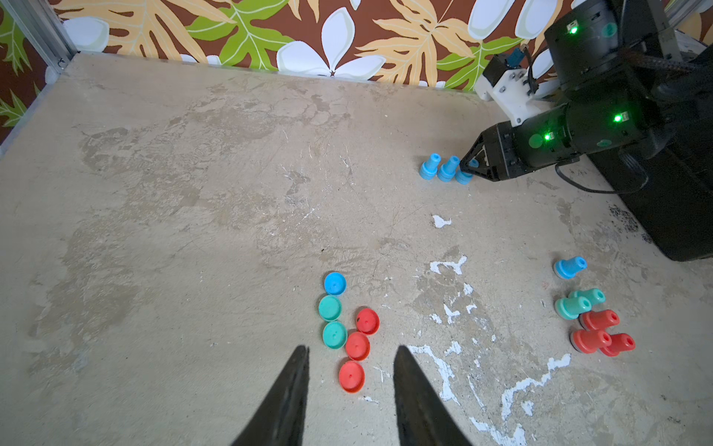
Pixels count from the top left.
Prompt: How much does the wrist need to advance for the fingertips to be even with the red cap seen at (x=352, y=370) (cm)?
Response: ~10.1cm

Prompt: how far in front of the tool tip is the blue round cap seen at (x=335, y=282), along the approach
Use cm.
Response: ~17.2cm

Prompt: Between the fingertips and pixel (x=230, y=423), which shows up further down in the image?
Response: pixel (x=230, y=423)

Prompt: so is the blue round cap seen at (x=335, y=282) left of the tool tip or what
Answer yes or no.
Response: yes

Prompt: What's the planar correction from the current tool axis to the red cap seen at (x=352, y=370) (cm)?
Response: left by 0.0cm; down by 15.7cm

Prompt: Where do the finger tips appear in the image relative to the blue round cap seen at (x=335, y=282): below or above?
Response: below

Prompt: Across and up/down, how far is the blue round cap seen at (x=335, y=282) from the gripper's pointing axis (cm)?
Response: left by 2.1cm; down by 11.0cm

